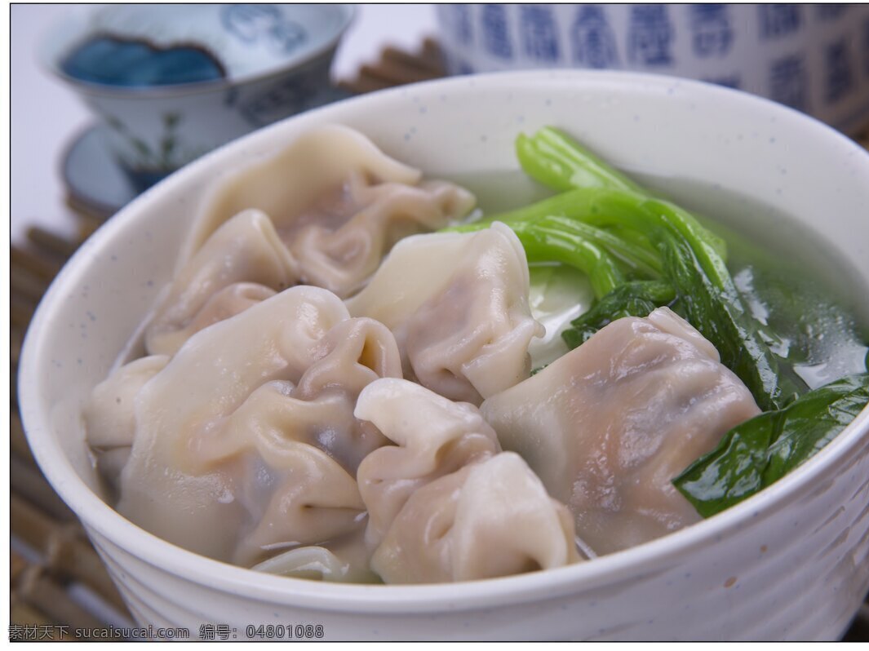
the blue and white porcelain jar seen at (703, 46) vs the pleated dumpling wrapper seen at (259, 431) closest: the pleated dumpling wrapper
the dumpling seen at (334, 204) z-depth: 34.3 cm
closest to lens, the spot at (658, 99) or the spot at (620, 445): the spot at (620, 445)
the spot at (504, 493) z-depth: 24.3 cm
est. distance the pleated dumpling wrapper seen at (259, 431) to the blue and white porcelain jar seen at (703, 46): 16.7 cm
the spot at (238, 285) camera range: 30.8 cm
